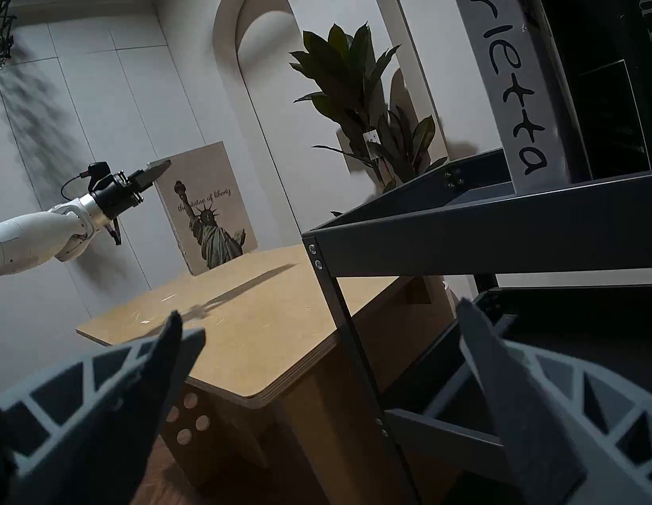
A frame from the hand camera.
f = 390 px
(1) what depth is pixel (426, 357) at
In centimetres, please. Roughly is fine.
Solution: 57 centimetres.
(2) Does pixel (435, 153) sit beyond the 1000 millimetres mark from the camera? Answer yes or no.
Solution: Yes.
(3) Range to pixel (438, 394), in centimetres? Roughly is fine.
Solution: 58 centimetres.
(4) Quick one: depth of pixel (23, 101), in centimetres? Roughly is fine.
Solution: 202 centimetres.
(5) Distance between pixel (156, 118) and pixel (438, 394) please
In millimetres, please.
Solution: 2688 millimetres.
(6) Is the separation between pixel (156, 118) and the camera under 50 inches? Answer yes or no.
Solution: No.
